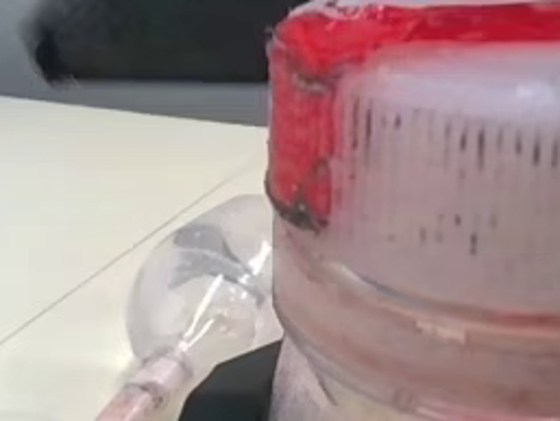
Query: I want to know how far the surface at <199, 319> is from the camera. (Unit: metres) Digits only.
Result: 0.300
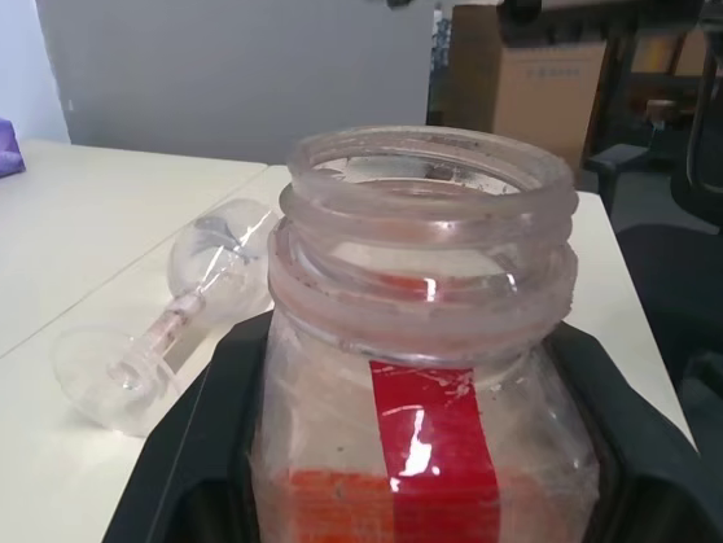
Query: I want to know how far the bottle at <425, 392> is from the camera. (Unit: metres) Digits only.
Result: 0.065
